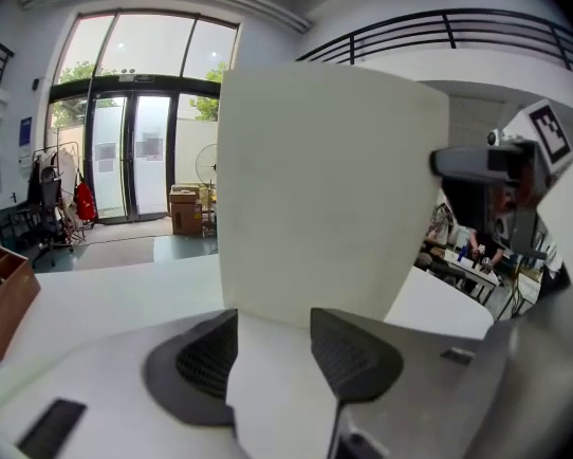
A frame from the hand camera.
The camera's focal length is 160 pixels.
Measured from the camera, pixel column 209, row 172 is 2697 millimeters away.
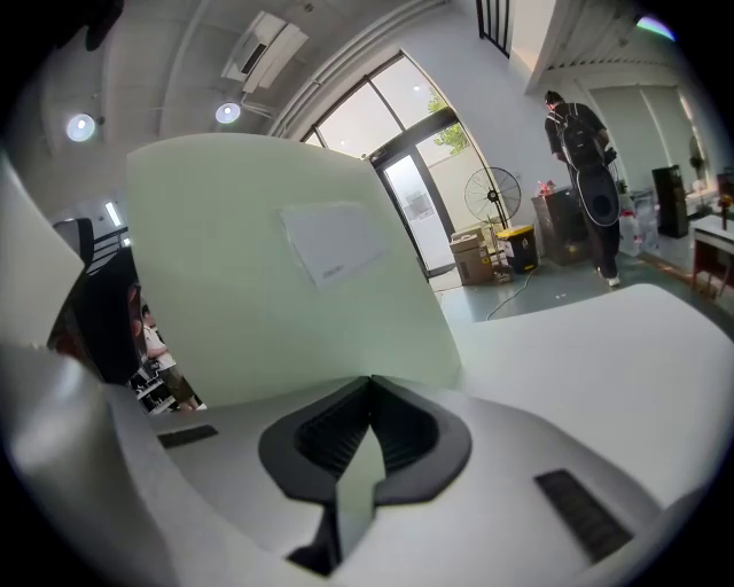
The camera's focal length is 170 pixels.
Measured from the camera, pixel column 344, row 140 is 3012 millimeters away.
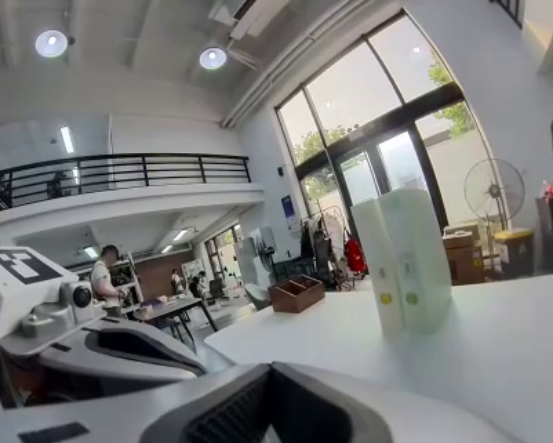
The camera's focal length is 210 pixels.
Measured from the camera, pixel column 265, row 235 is 4992 millimeters away.
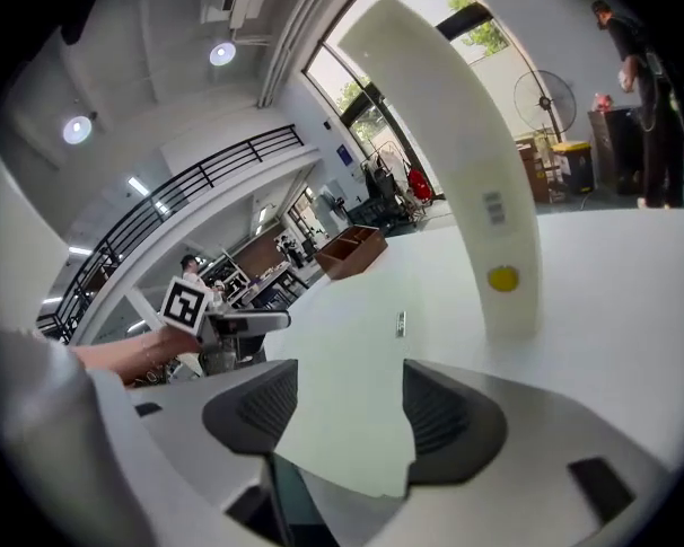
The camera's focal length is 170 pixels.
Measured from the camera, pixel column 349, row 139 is 3144 millimeters away.
